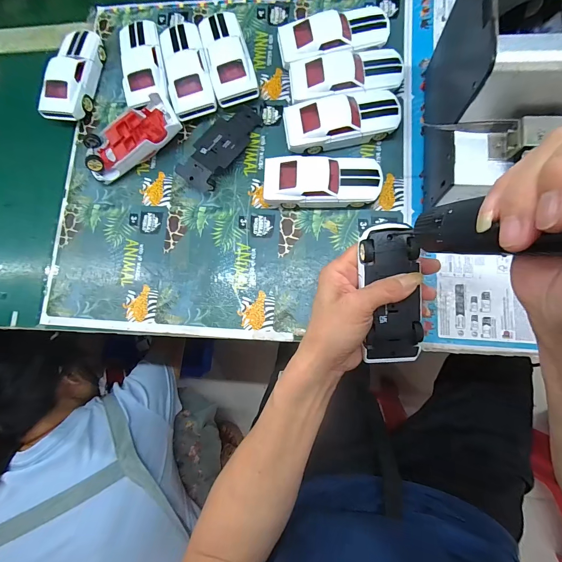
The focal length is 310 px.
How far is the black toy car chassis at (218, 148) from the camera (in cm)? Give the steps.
Opposite edges: (251, 107), (189, 185)
Physical size ≈ 12.0 cm
Apparent size = √((251 - 189)² + (185 - 107)²) = 100 px
Distance from the camera = focal length × physical size / apparent size = 310 × 12.0 / 100 = 37.2 cm
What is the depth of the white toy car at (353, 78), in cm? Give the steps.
Opposite edges: (289, 80), (403, 65)
Physical size ≈ 13.6 cm
Apparent size = √((403 - 289)² + (80 - 65)²) = 115 px
Distance from the camera = focal length × physical size / apparent size = 310 × 13.6 / 115 = 36.7 cm
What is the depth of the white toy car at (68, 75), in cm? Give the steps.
Opposite edges: (85, 29), (60, 120)
Physical size ≈ 12.4 cm
Apparent size = √((85 - 60)² + (120 - 29)²) = 94 px
Distance from the camera = focal length × physical size / apparent size = 310 × 12.4 / 94 = 40.9 cm
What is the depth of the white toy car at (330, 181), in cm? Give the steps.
Opposite edges: (263, 181), (383, 181)
Physical size ≈ 13.5 cm
Apparent size = 383 - 263 = 120 px
Distance from the camera = focal length × physical size / apparent size = 310 × 13.5 / 120 = 34.9 cm
